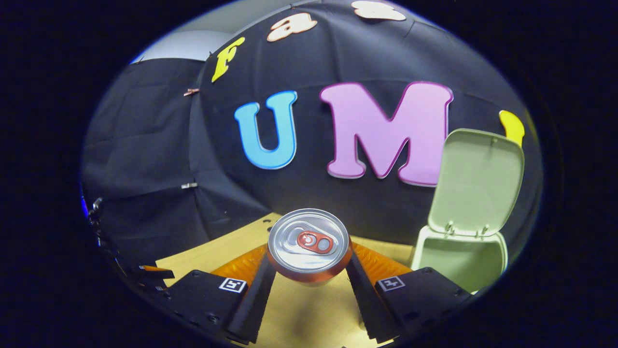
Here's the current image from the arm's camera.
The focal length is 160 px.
<question>Let me check the distance from the pop can at pixel (309,244) to point (233,145). Roughly is fine.</question>
<answer>70 cm</answer>
<question>From the camera's point of view, is the pop can at pixel (309,244) more than 4 cm away?</question>
<answer>Yes</answer>
<question>Can you tell if point (432,220) is more than 40 cm away from the camera?</question>
<answer>No</answer>
